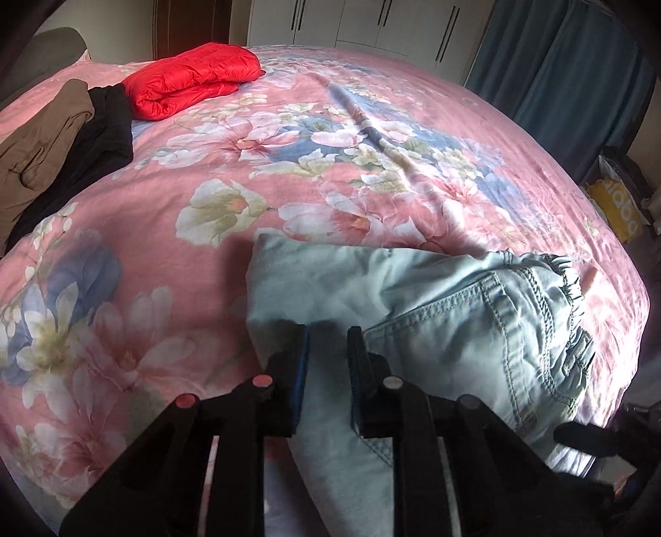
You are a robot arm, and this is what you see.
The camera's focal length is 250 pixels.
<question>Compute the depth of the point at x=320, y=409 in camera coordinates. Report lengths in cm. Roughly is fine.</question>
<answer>Around 10cm.</answer>
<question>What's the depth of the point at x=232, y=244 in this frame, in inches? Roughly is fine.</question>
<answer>Depth: 6in.</answer>
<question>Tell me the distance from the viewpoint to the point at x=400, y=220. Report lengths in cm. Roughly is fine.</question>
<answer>Estimated at 21cm.</answer>
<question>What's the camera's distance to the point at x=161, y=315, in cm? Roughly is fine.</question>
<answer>Close to 13cm.</answer>
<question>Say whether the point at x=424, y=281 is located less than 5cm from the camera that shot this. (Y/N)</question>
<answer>N</answer>
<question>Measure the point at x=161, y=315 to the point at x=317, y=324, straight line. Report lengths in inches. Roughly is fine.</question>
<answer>Just about 4in.</answer>
